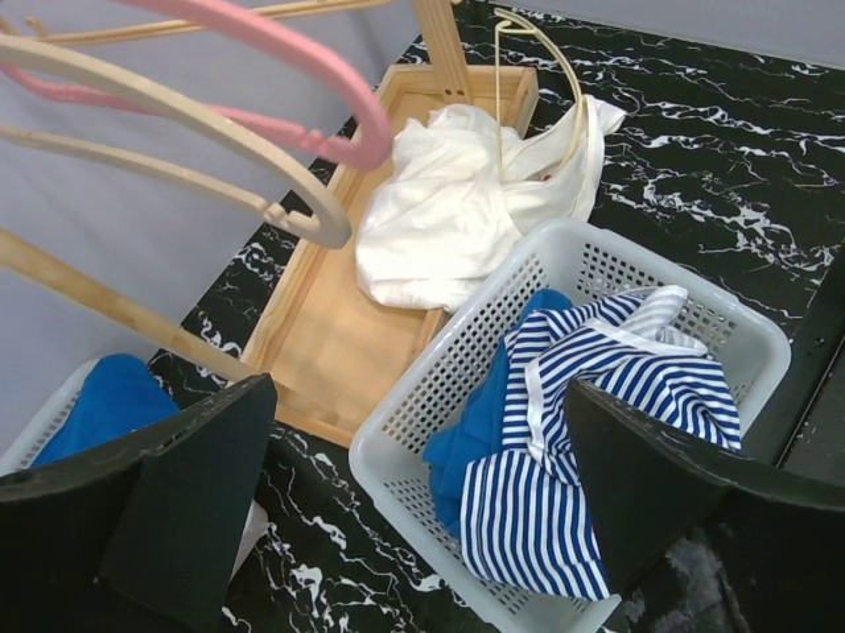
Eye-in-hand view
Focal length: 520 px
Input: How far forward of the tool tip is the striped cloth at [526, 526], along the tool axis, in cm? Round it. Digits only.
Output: 5
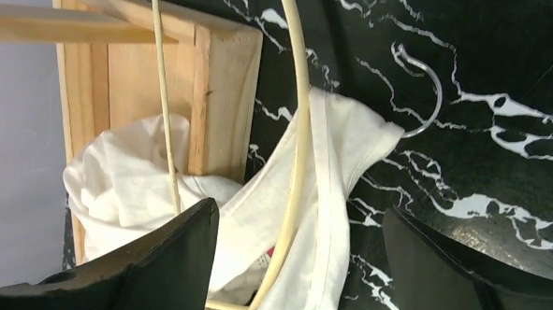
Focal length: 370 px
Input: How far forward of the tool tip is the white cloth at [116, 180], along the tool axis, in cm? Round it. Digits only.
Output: 9
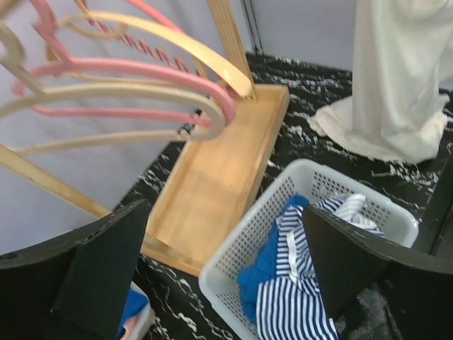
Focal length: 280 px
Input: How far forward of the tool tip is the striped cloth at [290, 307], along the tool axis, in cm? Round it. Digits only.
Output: 3
